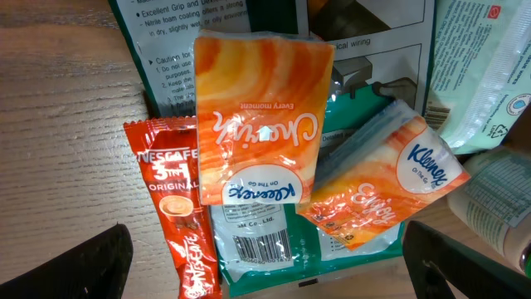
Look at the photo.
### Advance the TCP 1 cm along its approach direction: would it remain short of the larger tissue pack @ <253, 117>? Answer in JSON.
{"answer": true}

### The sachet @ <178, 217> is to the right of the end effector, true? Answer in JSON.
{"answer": false}

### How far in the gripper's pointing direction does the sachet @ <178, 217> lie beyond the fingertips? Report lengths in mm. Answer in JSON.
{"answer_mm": 48}

